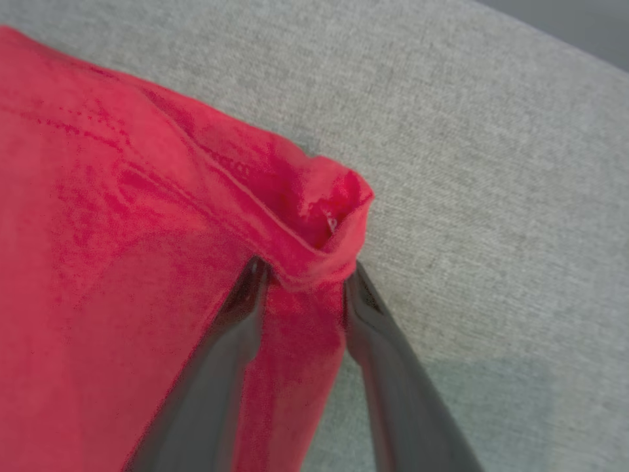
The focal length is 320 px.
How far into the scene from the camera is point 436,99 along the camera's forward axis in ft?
0.344

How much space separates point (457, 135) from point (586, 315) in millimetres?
70

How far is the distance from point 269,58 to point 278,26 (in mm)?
10

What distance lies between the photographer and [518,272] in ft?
0.346

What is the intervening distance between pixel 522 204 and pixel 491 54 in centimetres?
5.0

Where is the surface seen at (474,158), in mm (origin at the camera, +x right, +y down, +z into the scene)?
(51, -25, 107)

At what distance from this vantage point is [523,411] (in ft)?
0.348

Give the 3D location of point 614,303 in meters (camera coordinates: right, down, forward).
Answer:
(0.096, 0.022, 0.107)

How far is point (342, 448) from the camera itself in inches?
3.88

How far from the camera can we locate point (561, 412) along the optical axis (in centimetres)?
10.8

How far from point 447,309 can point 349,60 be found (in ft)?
0.276

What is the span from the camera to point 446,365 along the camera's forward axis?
10.4 centimetres

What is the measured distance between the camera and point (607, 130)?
4.36 inches

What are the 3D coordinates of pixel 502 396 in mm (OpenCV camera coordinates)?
(59, 51, 105)

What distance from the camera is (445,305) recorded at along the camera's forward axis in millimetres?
105

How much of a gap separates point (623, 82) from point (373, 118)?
89mm

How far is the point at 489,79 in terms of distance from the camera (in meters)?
0.107

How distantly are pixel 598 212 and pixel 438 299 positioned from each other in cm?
6.1
